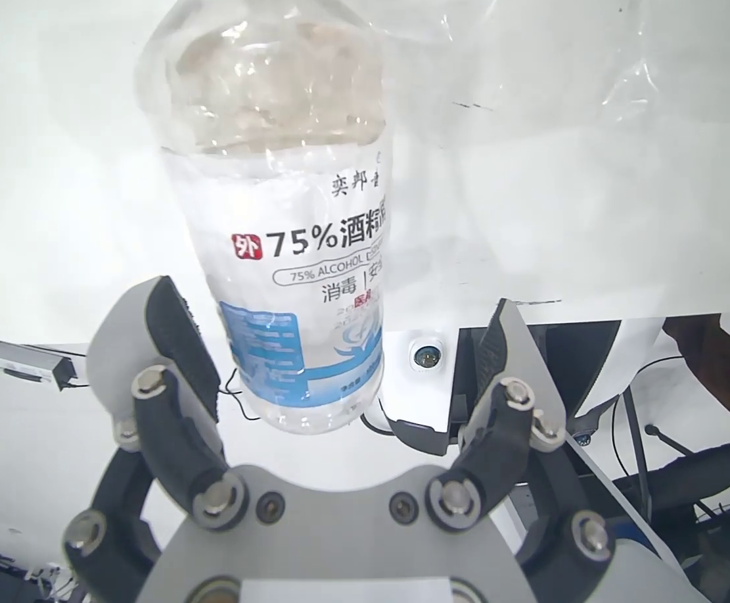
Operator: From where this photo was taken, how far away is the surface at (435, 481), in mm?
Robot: 63mm.
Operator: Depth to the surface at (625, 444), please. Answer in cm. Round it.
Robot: 150cm.
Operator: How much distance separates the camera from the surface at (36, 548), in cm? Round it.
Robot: 234cm.
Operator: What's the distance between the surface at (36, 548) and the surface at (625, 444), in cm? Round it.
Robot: 448cm.
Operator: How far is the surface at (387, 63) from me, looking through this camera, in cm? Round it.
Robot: 10cm.
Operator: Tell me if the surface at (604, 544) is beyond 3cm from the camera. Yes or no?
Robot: Yes.
